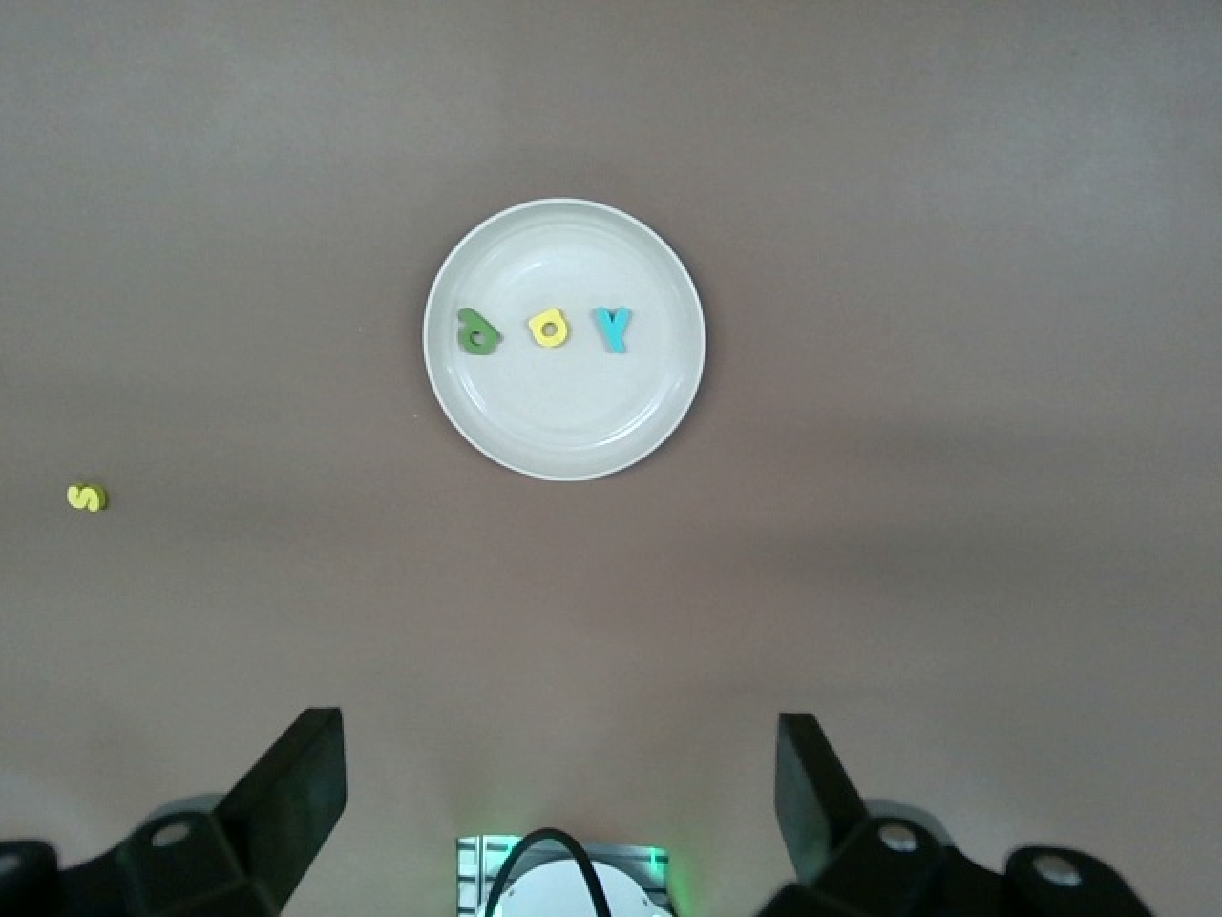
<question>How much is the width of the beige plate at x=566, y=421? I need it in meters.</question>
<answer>I'd estimate 0.199 meters.</answer>
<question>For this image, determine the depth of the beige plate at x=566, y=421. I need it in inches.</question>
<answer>The camera is 21.8 inches from the beige plate at x=566, y=421.</answer>
